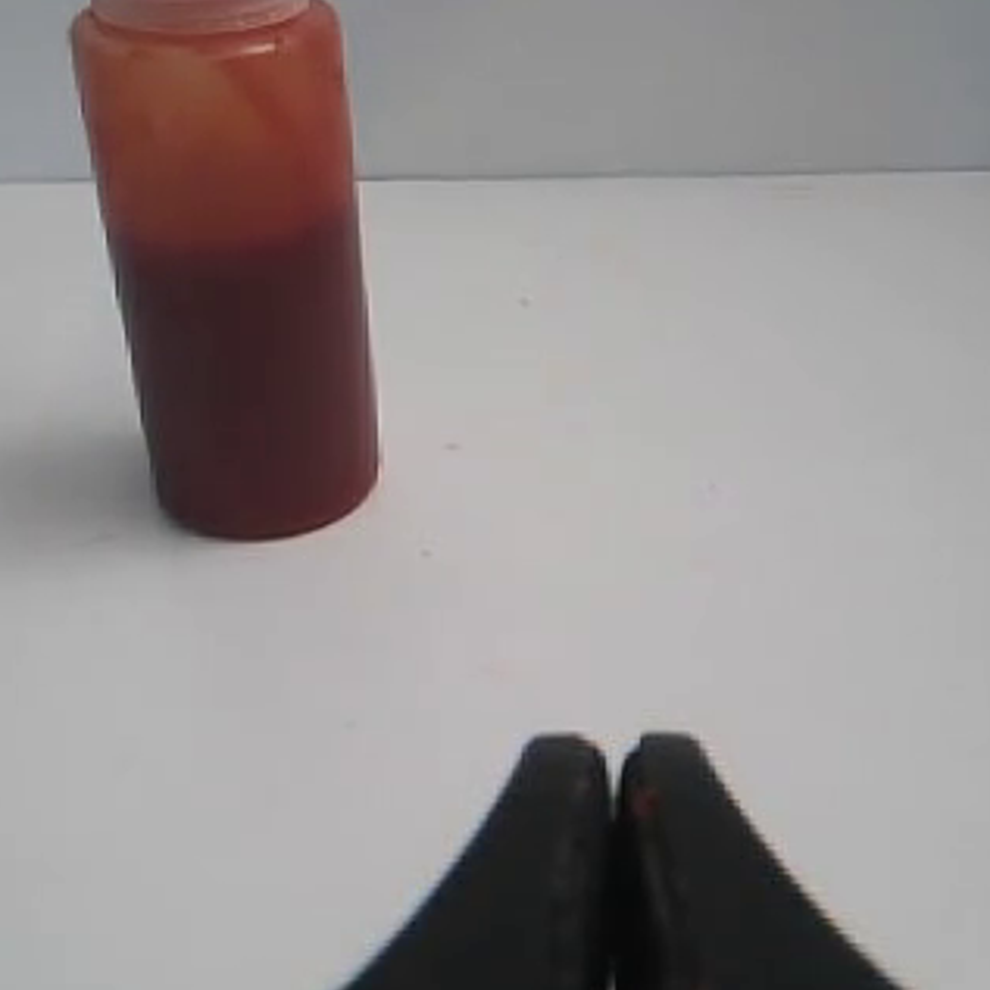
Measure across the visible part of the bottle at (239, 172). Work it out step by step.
Physical span ≈ 7.3 cm
Edges: (97, 192), (353, 156)
Apparent span = √((353 − 97)² + (192 − 156)²) = 259 px
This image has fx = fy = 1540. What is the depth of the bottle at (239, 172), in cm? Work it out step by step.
Depth = focal length × physical span ÷ apparent span = 1540 × 7.3 ÷ 259 = 43.4 cm
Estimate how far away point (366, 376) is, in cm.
48.9
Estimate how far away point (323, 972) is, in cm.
33.0
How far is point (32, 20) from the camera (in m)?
0.654
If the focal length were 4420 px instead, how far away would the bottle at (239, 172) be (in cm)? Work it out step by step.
Depth = focal length × physical span ÷ apparent span = 4420 × 7.3 ÷ 259 = 124.6 cm
